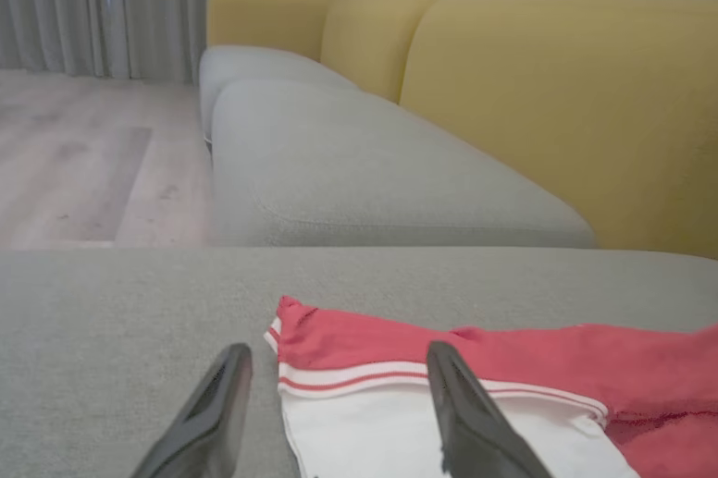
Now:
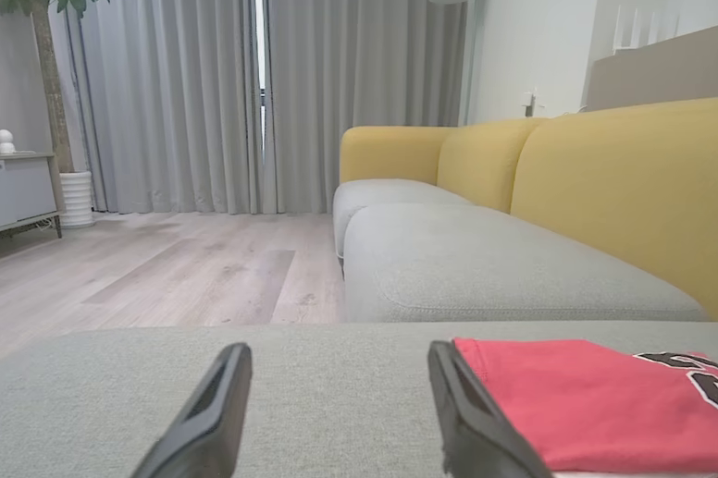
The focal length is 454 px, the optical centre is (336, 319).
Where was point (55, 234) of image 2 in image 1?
out of view
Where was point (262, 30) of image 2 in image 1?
out of view
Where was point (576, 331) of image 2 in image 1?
[489, 267]
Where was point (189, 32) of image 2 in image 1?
out of view
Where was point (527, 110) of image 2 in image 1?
out of view
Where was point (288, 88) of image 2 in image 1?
out of view
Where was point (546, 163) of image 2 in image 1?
[441, 48]
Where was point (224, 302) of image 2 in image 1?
[61, 193]
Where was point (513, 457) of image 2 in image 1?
on the gripper
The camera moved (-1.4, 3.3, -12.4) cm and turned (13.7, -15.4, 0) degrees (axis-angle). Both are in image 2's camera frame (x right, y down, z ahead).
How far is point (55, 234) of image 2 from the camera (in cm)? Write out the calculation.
Same point in image 1: out of view, so can't triangulate
Estimated depth ≈ 281.0 cm
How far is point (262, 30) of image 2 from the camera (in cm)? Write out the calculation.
Same point in image 1: out of view, so can't triangulate
Estimated depth ≈ 329.5 cm
